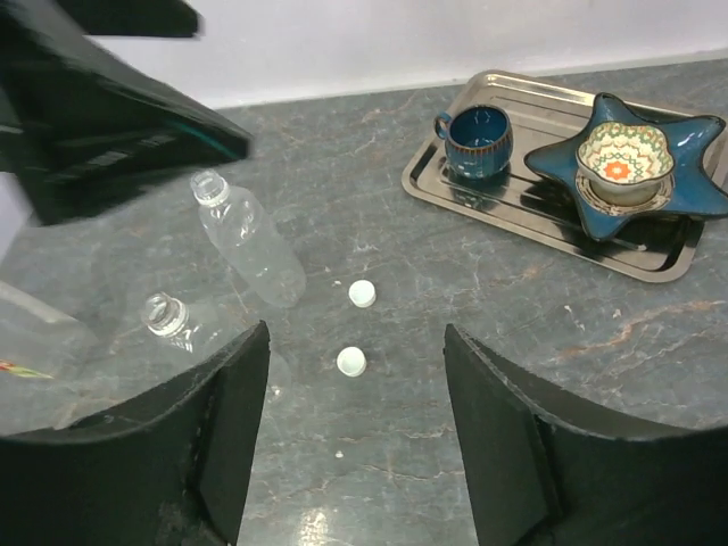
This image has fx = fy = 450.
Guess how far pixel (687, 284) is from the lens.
Around 18.1 inches.
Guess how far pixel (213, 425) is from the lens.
Around 3.7 inches.
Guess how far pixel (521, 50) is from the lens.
Around 26.0 inches.
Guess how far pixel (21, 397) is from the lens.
Around 23.2 inches.
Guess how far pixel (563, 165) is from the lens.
Around 20.8 inches.
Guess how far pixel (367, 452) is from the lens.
Around 17.8 inches.
